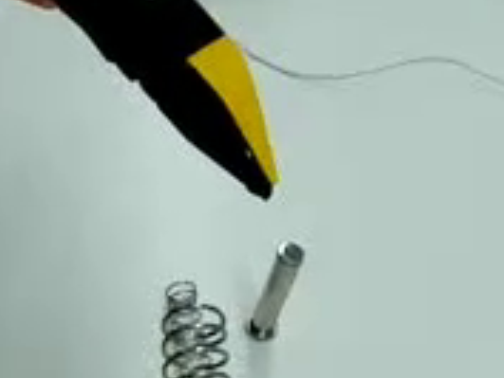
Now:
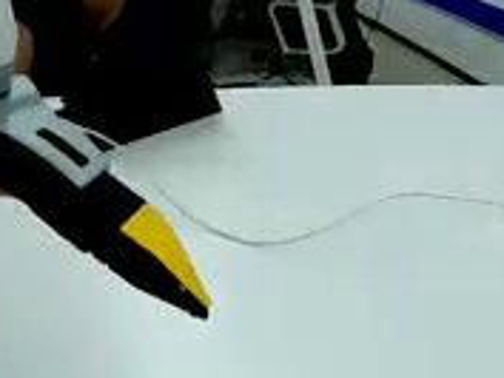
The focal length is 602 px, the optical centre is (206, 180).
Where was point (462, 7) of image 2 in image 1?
out of view
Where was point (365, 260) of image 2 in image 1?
[400, 115]
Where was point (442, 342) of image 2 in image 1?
[468, 212]
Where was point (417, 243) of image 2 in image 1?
[452, 112]
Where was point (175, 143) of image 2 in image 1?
out of view
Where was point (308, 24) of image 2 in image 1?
out of view
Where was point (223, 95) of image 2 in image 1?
out of view
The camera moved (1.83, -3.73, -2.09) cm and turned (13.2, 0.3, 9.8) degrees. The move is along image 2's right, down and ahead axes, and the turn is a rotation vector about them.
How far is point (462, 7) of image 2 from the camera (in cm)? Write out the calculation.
Match in image 1: out of view, so can't triangulate
Depth ≈ 339.8 cm
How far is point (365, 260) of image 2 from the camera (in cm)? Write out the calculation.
Match in image 1: (400, 115)
Lens distortion: too large to triangulate
Depth ≈ 49.2 cm
